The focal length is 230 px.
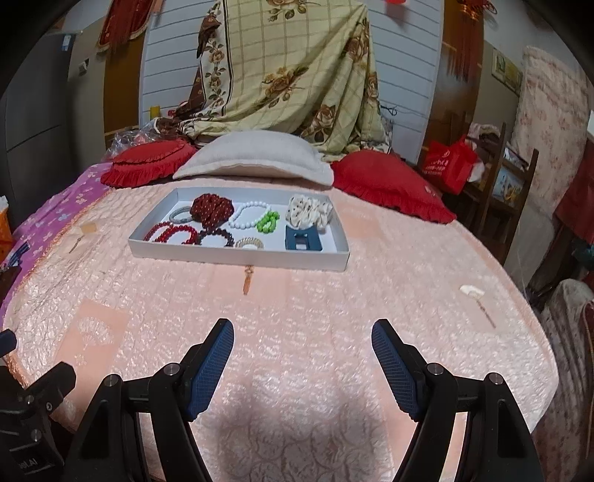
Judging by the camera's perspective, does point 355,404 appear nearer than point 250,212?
Yes

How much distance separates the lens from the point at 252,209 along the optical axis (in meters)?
0.441

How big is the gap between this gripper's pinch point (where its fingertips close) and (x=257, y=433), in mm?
115

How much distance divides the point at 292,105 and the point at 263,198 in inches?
26.49

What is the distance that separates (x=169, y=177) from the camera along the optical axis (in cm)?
54.9

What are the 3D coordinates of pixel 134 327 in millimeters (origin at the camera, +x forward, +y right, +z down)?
(205, -188, 74)

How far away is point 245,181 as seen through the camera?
1.867ft

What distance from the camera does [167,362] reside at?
18.6cm

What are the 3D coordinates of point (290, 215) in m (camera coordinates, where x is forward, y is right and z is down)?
(0.407, -0.016, -0.087)

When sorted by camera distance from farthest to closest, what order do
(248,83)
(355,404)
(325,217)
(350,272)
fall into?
(248,83) → (325,217) → (350,272) → (355,404)

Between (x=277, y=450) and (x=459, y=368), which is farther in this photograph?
(x=459, y=368)

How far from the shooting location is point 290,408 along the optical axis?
17.4 centimetres

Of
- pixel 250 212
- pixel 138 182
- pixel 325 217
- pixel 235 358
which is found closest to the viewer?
pixel 235 358

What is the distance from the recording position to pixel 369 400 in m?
0.185

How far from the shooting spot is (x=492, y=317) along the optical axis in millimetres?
280

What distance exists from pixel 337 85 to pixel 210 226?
0.968 m

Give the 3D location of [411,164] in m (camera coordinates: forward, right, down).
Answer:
(1.219, 0.706, -0.625)

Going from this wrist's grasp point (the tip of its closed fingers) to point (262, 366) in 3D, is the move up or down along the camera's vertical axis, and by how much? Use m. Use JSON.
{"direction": "down", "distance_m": 0.064}

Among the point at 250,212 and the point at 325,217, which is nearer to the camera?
the point at 325,217

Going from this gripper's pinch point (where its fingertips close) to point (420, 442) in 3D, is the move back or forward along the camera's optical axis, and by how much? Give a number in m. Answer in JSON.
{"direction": "back", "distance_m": 0.088}

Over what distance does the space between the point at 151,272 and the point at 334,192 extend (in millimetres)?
449

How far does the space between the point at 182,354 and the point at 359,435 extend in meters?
0.187

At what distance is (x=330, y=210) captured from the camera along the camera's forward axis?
406mm

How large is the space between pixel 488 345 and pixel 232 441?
350mm

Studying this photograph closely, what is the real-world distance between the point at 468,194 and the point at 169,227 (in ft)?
4.195

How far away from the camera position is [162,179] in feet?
1.767

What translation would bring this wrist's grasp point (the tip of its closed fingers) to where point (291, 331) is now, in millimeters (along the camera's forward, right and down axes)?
(112, -9, 38)
